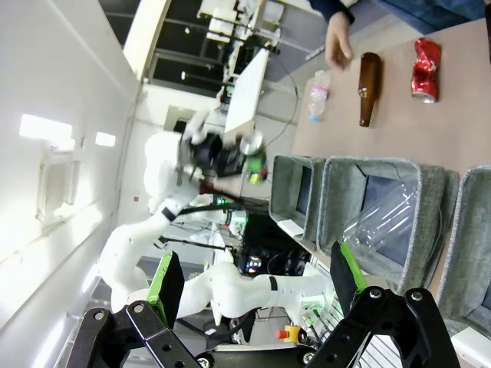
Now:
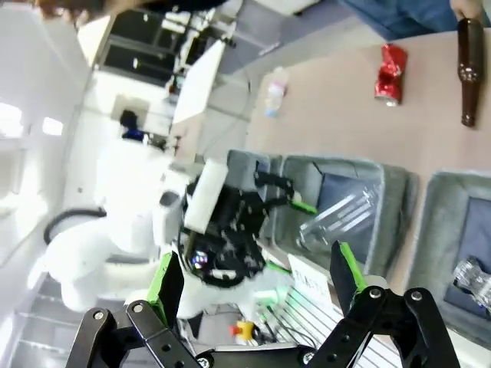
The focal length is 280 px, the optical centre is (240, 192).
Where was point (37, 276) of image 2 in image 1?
[91, 281]
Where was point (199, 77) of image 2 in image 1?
[246, 85]
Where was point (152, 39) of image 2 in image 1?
[199, 50]
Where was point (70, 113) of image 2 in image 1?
[123, 126]
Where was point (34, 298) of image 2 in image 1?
[88, 302]
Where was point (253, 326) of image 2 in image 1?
[300, 330]
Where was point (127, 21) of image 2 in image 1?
[171, 34]
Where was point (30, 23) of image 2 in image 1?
[73, 40]
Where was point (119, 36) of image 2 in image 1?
[165, 49]
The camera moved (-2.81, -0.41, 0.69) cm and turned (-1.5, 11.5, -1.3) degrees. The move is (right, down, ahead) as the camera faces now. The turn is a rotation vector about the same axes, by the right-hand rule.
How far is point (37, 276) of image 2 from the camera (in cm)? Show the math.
Match in image 1: (91, 281)
Lens distortion: too large to triangulate
Depth by eye ≈ 319.3 cm
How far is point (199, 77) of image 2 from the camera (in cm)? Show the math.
Match in image 1: (246, 85)
Lens distortion: too large to triangulate
Depth by eye ≈ 207.5 cm
